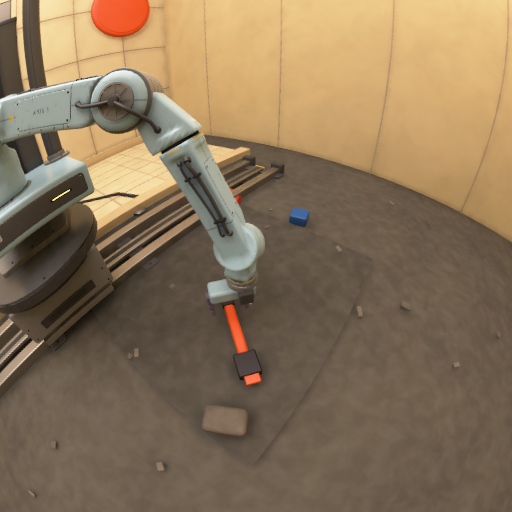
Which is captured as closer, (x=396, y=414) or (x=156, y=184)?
(x=396, y=414)

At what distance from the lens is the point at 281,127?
1515 millimetres

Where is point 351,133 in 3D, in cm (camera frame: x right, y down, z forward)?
(59.3, -76.1, 125.5)

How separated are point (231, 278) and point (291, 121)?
140.3 centimetres

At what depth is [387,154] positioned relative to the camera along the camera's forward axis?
3.913 ft

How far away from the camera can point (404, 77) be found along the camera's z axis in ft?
2.774

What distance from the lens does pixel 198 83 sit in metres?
1.636

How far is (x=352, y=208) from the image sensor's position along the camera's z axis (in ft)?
3.367

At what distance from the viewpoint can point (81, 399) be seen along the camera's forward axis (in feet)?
1.350

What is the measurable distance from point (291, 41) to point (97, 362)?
1854 mm

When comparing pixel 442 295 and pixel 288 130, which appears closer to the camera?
pixel 442 295

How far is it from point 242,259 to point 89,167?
6.390ft

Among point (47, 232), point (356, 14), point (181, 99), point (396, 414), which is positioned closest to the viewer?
point (396, 414)

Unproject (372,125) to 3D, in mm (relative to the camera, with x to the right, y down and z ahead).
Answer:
(692, -776, 1143)

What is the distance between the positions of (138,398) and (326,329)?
1.656ft

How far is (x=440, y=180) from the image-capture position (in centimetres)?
105.7

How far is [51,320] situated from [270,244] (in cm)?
73.9

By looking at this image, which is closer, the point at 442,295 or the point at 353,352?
the point at 353,352

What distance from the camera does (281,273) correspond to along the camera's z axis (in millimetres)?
727

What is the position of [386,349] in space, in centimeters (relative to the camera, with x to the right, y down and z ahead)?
(34.8, 25.0, 53.3)

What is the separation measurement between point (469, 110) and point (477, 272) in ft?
2.812

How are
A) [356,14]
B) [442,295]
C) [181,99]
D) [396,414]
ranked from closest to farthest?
1. [396,414]
2. [442,295]
3. [356,14]
4. [181,99]

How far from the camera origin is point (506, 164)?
70.7cm
